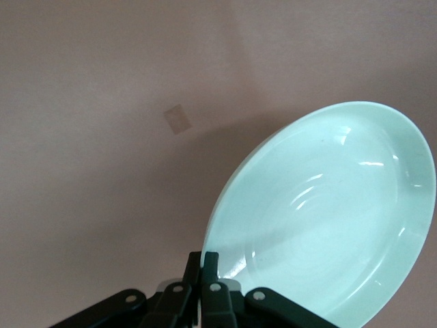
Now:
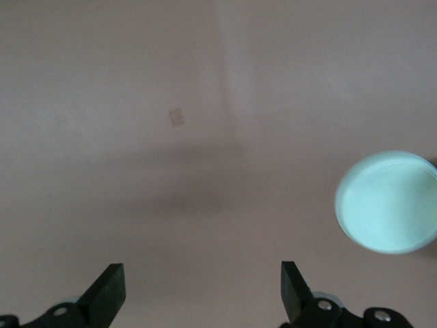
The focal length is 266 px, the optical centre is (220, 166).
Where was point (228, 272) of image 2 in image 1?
hidden
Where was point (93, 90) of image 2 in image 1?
[46, 106]
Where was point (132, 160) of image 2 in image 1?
[128, 192]
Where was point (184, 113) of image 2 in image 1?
[185, 110]
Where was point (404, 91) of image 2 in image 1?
out of view
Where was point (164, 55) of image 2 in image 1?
[132, 26]
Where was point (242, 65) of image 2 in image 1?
[263, 12]
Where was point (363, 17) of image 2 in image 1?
out of view
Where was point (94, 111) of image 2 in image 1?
[57, 136]
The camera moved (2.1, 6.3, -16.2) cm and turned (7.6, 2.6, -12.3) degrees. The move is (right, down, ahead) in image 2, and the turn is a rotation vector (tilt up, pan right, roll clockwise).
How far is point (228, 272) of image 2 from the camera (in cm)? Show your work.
Match in image 1: hidden, so can't triangulate
Depth ≈ 52.0 cm
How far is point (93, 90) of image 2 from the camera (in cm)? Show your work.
Match in image 1: (46, 106)
Lens distortion: small
Corrected for the turn = (46, 106) rotated by (-7.6, -2.6, 12.3) degrees = (47, 104)
Disparity in x = 47 - 93 = -46 px
Pixels from centre = 47 - 220 = -173 px
Depth = (focal length · move right - pixels from centre · move ahead) / disparity = (266 · 2.1 - (-173) · (-16.2)) / (-46) = (558.6 - 2802.6) / (-46) = -2244 / (-46) = 48.8 cm
